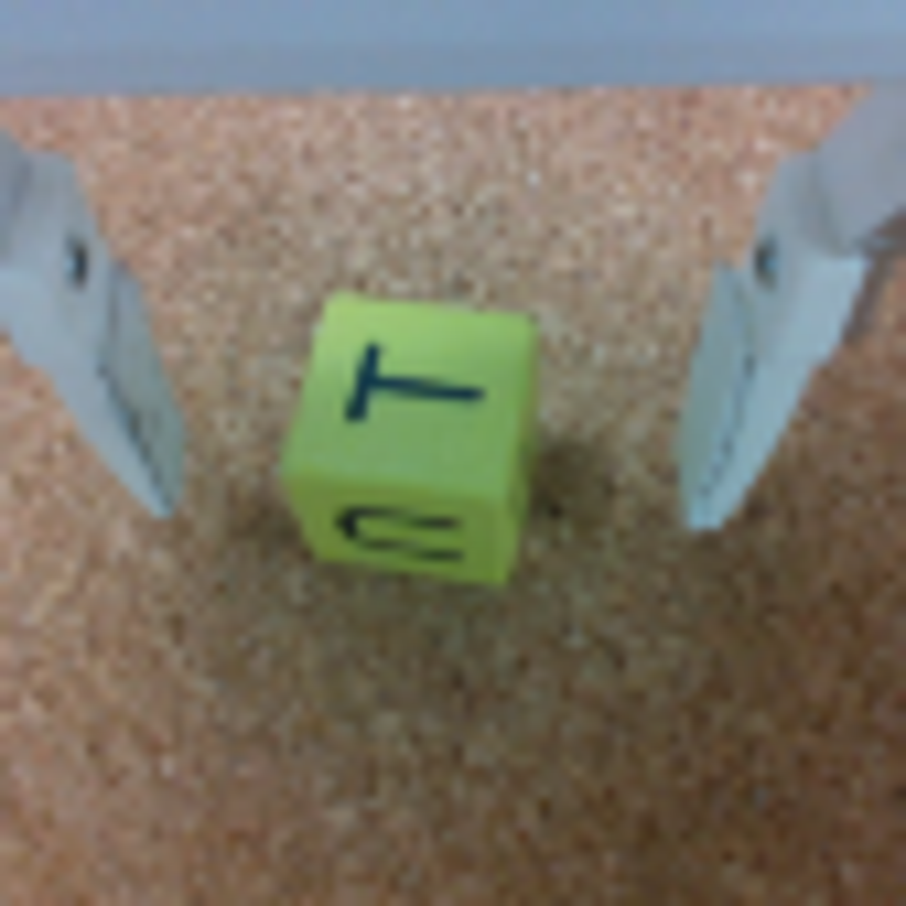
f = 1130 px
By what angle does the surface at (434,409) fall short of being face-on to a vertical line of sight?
1°

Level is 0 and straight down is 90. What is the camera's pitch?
59°

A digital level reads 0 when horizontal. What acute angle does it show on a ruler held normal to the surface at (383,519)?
2°

